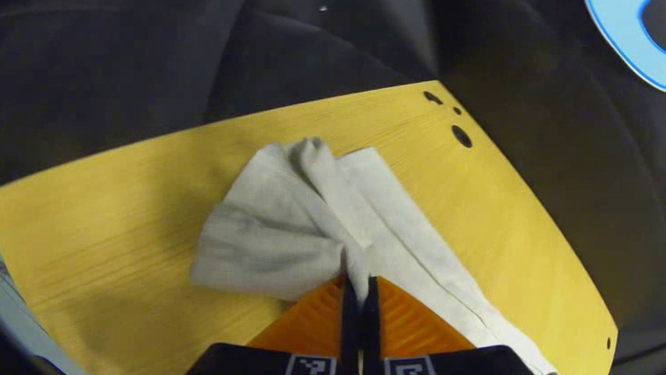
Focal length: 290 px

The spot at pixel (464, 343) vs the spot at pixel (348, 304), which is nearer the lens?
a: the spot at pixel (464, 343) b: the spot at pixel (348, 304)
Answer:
a: the spot at pixel (464, 343)
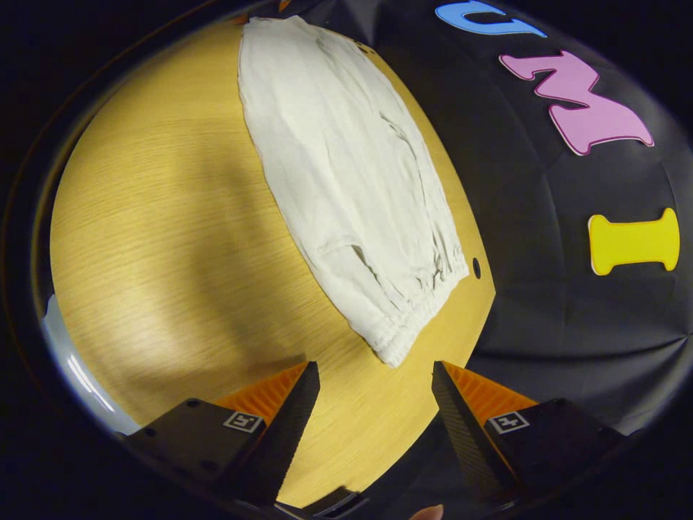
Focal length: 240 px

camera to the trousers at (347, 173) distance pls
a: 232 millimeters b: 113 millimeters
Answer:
a: 232 millimeters
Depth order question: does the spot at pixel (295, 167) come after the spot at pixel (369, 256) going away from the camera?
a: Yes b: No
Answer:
b: No
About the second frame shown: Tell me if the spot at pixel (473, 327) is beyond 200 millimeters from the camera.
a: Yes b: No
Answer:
a: Yes
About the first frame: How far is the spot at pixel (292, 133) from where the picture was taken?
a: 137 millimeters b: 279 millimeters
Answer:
b: 279 millimeters
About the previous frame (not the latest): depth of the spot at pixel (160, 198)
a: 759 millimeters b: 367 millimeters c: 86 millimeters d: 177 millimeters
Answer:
d: 177 millimeters
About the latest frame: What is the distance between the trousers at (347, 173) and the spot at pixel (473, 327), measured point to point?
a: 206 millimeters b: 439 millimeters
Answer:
b: 439 millimeters
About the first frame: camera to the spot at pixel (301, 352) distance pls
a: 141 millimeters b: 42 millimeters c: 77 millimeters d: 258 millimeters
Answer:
c: 77 millimeters
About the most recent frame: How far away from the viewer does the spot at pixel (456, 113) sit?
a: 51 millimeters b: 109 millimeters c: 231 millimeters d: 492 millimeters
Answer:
d: 492 millimeters
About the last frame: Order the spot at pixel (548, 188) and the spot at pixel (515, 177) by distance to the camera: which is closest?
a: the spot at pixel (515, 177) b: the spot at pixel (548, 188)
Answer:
b: the spot at pixel (548, 188)
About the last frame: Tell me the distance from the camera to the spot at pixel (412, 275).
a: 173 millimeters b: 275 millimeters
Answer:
b: 275 millimeters
